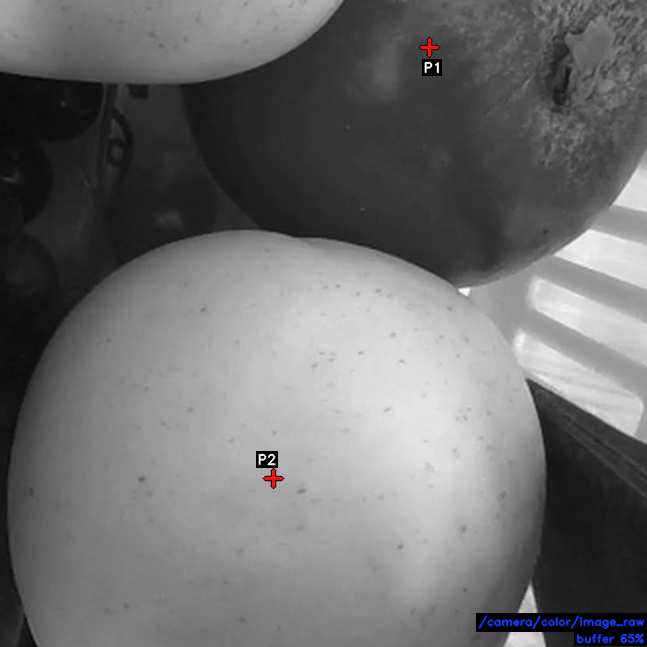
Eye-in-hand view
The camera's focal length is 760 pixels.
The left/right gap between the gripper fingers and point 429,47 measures 19 millimeters right.
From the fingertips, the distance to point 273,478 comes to 65 millimeters.
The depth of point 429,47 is 96 millimeters.
